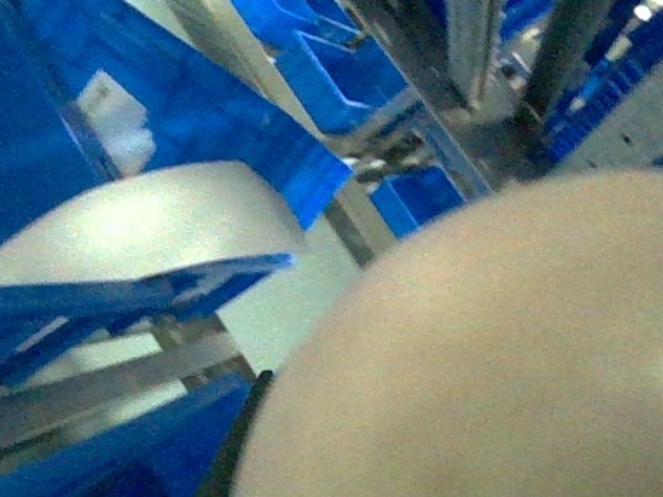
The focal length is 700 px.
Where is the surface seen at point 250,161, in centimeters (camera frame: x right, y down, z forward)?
(-8.2, -8.6, 69.5)

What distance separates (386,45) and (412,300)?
74.4 centimetres

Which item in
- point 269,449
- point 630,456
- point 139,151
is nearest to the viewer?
point 630,456

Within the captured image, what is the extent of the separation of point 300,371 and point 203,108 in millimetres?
642

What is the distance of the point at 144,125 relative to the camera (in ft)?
2.255

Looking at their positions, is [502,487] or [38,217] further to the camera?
[38,217]

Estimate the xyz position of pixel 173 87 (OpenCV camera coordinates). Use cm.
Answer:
(-15.8, -16.1, 68.7)

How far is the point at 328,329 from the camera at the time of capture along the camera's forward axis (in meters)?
0.085

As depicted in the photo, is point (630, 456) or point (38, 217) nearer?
point (630, 456)

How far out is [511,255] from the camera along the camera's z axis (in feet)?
0.239

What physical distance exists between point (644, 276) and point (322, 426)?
3.5 centimetres

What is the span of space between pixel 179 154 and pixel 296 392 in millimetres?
644

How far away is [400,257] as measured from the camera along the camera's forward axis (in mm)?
87

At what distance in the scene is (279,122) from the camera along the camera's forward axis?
69.6cm

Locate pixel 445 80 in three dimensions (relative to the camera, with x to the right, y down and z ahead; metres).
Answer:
(0.124, -0.183, 0.771)

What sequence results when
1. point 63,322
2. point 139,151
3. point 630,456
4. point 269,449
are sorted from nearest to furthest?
point 630,456 < point 269,449 < point 63,322 < point 139,151

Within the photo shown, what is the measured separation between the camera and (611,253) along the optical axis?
0.070m

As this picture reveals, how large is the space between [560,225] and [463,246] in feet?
0.034

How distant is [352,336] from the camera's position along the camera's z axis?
7.8 cm

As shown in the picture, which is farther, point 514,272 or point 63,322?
point 63,322

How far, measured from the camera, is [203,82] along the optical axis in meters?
0.695

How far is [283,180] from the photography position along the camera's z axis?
71.4 cm

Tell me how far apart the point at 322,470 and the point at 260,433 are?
0.051 feet
